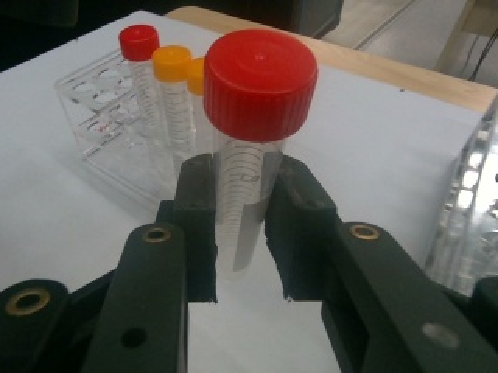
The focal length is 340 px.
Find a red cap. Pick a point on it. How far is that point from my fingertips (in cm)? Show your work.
Where the fingertips would meet: pixel (242, 206), depth ≈ 11.2 cm
Red cap: pixel (260, 66), depth ≈ 5.6 cm
Forward = object depth − fingertip depth = 5.6 − 11.2 = -5.6 cm
Right of the fingertips ≈ -0.1 cm
Down from the fingertips ≈ -2.6 cm
Total distance = √(forward² + right² + down²) = √((-5.6)² + (-0.1)² + (-2.6)²) = 6.2 cm
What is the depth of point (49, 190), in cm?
27.7
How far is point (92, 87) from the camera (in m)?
0.252
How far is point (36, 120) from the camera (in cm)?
34.3
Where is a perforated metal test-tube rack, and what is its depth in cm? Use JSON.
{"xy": [489, 241], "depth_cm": 14.8}
